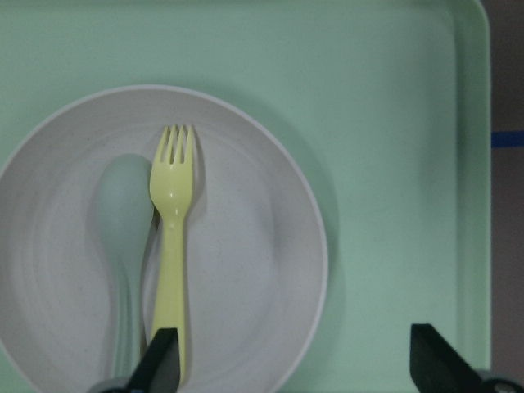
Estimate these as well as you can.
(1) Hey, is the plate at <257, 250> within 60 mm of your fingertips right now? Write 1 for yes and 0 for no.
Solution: 0
